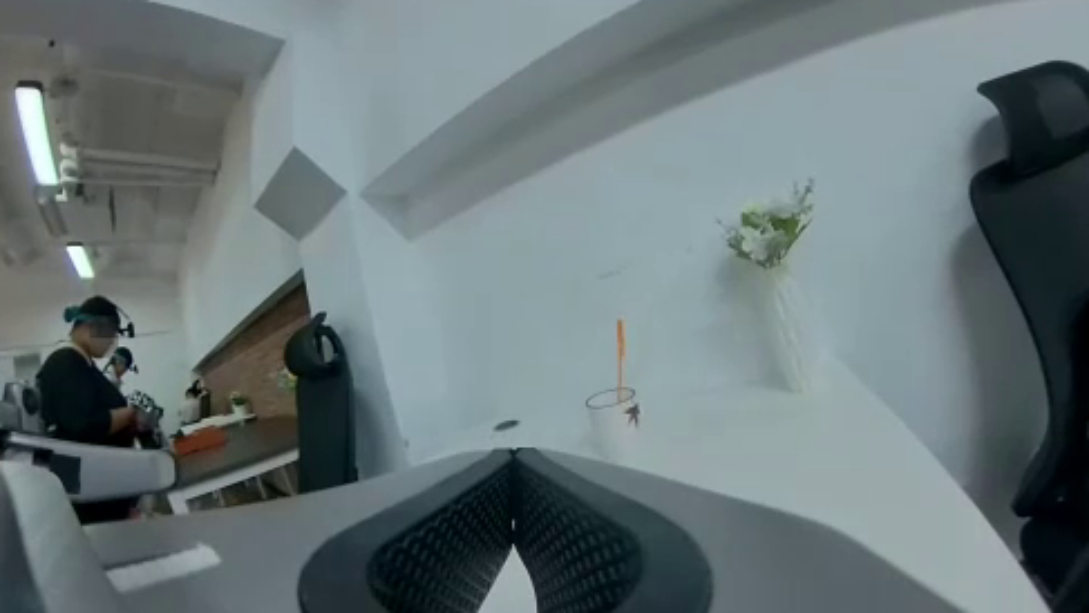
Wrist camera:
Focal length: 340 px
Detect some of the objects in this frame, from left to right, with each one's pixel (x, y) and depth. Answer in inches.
black office chair: [316, 354]; 30.7 in
white cup: [613, 415]; 17.5 in
white flower bouquet: [763, 236]; 16.6 in
white vase: [794, 341]; 16.9 in

